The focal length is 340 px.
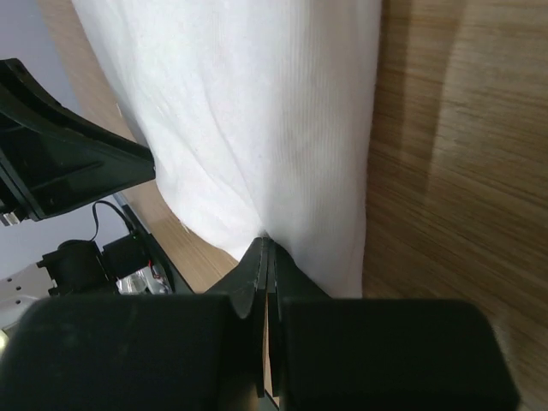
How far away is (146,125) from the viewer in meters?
0.200

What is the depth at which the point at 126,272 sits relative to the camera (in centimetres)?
52.5

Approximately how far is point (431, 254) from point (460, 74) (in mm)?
46

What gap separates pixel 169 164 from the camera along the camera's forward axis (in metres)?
0.197

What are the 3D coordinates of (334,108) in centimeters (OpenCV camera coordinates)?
(1.4, -2.4, 8.2)

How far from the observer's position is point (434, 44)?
0.215 ft

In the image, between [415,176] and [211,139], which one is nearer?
[415,176]

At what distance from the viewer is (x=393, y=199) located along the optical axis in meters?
0.091

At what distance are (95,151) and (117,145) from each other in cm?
1.7

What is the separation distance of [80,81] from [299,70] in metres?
0.498

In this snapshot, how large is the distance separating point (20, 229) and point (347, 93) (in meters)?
0.872

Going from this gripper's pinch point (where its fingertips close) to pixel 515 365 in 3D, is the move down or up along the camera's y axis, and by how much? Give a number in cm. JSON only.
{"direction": "down", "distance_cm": 2.1}

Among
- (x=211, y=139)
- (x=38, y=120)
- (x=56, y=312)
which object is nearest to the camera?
(x=56, y=312)

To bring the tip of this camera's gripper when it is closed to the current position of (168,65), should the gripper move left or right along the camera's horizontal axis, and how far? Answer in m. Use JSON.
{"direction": "left", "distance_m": 0.043}

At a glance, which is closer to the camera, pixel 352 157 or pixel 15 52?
pixel 352 157

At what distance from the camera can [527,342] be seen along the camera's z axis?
76 mm

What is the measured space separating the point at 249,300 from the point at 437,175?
52 mm

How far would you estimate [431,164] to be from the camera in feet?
0.253

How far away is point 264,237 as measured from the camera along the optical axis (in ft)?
0.469

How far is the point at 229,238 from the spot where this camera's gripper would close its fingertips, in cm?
2.6

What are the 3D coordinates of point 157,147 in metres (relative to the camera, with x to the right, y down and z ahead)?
(-0.070, -0.034, 0.200)

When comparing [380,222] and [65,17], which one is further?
[65,17]

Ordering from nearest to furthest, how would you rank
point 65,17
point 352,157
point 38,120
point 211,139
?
1. point 352,157
2. point 211,139
3. point 38,120
4. point 65,17

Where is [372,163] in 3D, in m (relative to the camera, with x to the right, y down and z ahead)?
(0.027, -0.011, 0.092)

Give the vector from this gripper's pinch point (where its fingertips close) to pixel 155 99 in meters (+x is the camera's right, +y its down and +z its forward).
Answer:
(-0.059, -0.072, 0.023)

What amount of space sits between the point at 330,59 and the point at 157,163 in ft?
0.563

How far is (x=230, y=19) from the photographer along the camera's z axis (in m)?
0.089
